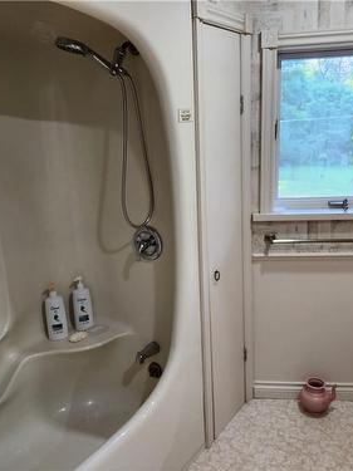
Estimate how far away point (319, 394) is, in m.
2.021
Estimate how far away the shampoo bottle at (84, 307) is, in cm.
197.4
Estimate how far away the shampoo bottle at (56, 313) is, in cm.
191.6
